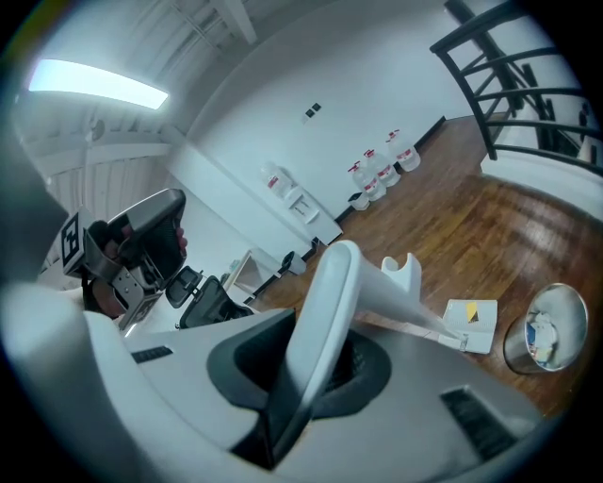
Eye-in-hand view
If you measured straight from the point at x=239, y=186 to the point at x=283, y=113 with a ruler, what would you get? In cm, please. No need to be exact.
It comes to 108 cm.

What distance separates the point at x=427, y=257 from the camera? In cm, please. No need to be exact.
74 cm or so.

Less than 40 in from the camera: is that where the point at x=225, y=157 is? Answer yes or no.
No.

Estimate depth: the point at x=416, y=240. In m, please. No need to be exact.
Its depth is about 0.88 m.

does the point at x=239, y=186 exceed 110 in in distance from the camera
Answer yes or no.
No.

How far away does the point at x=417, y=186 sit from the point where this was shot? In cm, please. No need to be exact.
About 116 cm from the camera.

